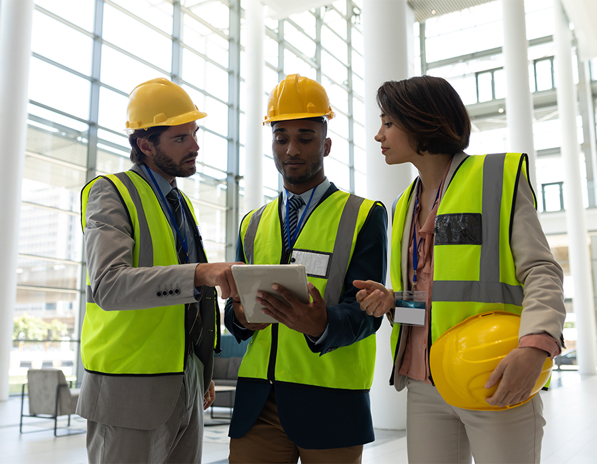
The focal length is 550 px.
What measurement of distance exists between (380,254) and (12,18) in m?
9.77

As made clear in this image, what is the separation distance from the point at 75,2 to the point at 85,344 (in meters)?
11.5

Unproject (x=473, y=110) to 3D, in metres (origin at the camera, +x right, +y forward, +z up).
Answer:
(7.61, 23.64, 5.28)

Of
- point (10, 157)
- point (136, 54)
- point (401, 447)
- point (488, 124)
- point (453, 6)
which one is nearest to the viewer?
point (401, 447)

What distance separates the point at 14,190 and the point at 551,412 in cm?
973

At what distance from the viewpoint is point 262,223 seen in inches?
95.2

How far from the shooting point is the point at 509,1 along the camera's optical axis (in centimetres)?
1149

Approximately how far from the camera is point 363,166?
21.3 meters

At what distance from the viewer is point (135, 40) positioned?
12.9 m

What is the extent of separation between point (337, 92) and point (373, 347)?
61.5ft

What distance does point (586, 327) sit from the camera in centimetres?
1677

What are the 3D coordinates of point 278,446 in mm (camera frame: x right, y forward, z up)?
(-77, 2084, -821)

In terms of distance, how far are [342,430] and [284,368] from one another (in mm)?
313

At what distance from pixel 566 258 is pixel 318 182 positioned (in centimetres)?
2300

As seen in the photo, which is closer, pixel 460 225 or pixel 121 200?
pixel 460 225

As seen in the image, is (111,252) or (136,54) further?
(136,54)

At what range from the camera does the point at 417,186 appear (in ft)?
7.19

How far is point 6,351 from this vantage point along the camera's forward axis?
936 centimetres

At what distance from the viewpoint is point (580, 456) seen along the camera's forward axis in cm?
565

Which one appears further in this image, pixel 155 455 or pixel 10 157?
pixel 10 157

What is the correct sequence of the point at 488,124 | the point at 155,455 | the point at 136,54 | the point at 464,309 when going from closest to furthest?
the point at 464,309 → the point at 155,455 → the point at 136,54 → the point at 488,124

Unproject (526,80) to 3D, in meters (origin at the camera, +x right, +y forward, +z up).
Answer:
(4.81, 11.51, 3.20)

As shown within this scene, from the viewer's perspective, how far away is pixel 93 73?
11.7 meters
